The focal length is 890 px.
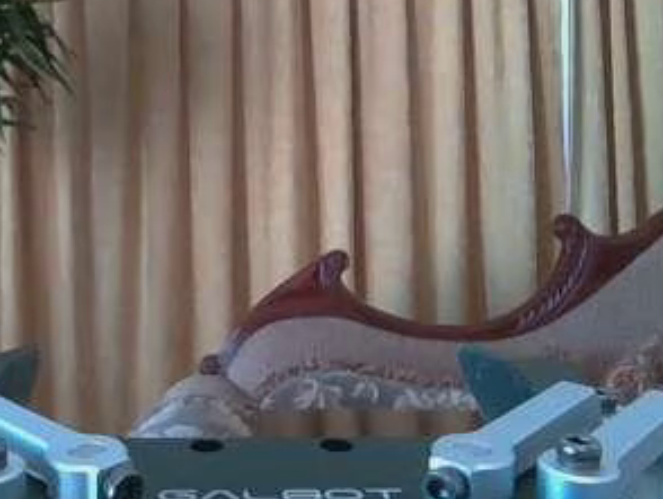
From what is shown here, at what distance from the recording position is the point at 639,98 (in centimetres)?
278.5

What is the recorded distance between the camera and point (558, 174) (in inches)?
108.63

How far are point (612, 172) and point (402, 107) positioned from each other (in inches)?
25.56

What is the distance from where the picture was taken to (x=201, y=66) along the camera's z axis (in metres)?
2.738

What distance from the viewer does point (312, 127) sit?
2768 millimetres

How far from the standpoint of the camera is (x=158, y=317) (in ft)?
9.243

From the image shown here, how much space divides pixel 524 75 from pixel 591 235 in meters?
0.666

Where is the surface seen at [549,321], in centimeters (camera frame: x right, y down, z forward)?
(51.4, 16.8, 225.5)

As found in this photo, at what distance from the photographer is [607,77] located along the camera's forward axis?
108.62 inches

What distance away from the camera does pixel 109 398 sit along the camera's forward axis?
281.3 centimetres

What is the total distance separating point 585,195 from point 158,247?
1.304m

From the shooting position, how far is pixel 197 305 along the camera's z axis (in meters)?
2.810

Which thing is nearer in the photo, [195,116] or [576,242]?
[576,242]

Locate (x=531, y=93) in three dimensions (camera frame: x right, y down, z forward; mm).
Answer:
(590, -470, 2730)

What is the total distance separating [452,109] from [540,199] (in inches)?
14.62

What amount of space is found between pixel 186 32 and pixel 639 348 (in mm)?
1570

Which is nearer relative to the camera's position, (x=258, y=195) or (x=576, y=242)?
(x=576, y=242)

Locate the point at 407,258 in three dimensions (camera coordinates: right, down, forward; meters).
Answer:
(0.220, 0.023, 2.766)

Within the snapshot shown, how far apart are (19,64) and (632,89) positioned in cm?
181.6

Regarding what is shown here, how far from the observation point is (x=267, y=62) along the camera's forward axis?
2.741 meters
